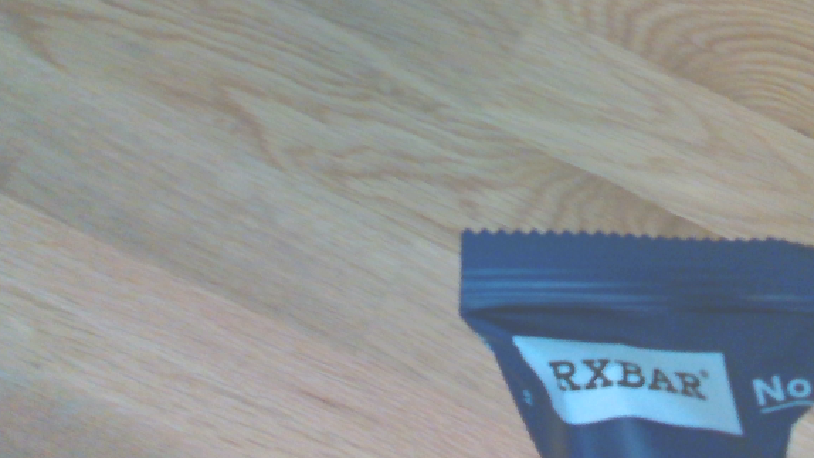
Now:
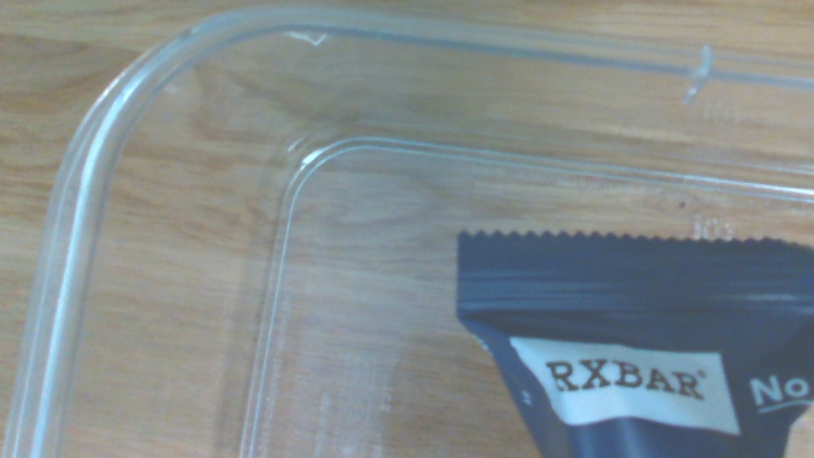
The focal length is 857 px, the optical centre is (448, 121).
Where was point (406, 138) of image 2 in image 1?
out of view
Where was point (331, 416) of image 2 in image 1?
out of view
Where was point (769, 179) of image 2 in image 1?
out of view
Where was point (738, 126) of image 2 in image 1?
out of view
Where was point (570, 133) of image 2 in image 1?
out of view
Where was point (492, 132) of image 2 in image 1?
out of view
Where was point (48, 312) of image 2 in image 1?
out of view
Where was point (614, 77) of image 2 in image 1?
out of view
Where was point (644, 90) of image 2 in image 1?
out of view
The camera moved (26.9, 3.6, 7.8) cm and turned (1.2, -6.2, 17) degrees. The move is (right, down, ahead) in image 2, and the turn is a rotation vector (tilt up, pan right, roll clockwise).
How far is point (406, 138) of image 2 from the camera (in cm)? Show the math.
Same point in image 1: out of view, so can't triangulate
Depth: about 24.2 cm
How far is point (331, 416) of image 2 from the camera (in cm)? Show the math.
Same point in image 1: out of view, so can't triangulate
Depth: about 23.4 cm
